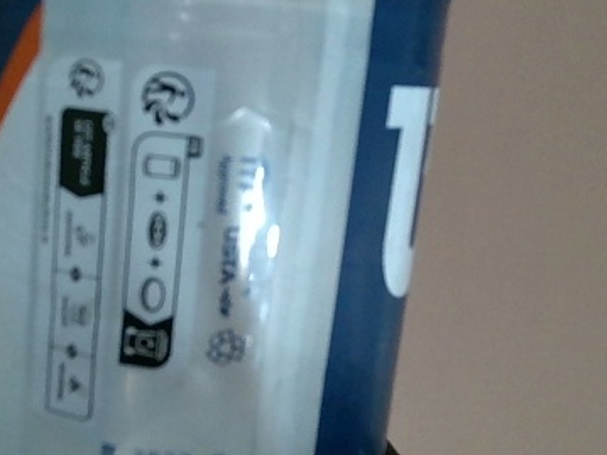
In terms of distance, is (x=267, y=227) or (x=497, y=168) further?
(x=497, y=168)

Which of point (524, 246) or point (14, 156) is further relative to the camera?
point (524, 246)

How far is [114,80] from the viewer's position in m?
0.078

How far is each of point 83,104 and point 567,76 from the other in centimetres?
23.8

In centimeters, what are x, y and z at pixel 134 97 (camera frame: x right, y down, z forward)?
(-2.1, -1.6, 7.9)

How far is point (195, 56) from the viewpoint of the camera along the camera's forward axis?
0.078 m

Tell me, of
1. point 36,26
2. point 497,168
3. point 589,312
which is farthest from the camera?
point 589,312

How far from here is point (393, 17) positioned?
8.7cm

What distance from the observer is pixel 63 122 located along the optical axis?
0.080 meters

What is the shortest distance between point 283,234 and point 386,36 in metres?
0.030

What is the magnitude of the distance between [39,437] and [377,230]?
5.4 cm

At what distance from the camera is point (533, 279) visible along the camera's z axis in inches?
11.09

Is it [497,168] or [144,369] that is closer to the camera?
[144,369]

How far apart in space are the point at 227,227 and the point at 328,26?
0.094 ft

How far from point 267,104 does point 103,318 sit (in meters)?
0.035

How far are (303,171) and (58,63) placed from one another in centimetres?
3.4

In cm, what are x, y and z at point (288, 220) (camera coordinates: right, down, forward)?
(-0.2, -0.1, 8.6)

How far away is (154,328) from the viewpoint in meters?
0.085

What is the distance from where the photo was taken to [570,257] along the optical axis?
0.938 feet

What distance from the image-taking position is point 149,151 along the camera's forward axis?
8.0cm

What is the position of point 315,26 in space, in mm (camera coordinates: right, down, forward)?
(1, -25, 82)

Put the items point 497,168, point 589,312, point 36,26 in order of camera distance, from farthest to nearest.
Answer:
point 589,312 → point 497,168 → point 36,26

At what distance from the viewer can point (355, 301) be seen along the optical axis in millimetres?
94
